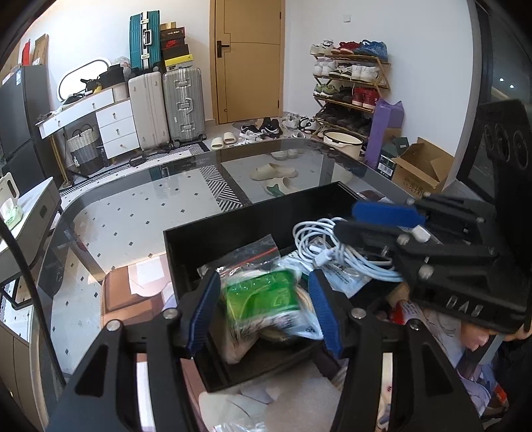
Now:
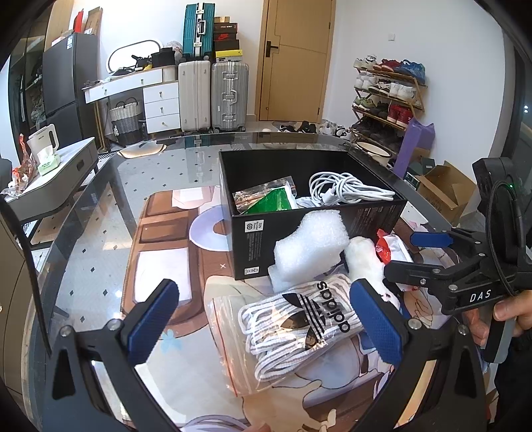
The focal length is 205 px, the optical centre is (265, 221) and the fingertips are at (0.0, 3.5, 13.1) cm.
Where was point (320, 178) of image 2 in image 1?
[306, 228]
